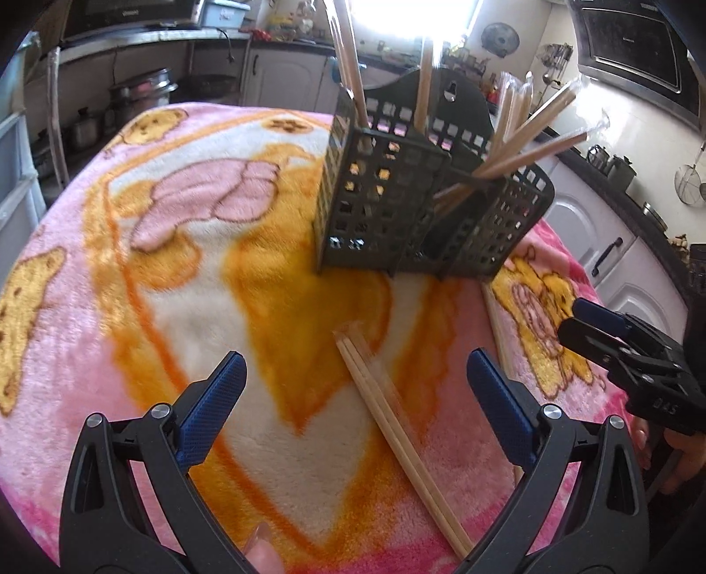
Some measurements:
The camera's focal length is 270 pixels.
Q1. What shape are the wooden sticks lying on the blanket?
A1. Long, thin and straight

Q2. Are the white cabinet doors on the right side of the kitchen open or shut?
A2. The white cabinet doors on the right are shut.

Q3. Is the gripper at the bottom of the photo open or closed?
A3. The gripper is open, with a wide gap between its two blue-padded fingers.

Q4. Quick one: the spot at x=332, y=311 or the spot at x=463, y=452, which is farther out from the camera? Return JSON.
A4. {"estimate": "spot at x=332, y=311"}

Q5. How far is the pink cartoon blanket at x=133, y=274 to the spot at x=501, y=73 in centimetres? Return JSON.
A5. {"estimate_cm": 225.5}

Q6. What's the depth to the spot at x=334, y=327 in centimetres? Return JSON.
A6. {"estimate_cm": 17.0}

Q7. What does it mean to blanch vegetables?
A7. Boil them briefly, then cool them quickly

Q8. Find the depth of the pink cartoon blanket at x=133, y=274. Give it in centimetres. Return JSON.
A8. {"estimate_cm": 15.0}

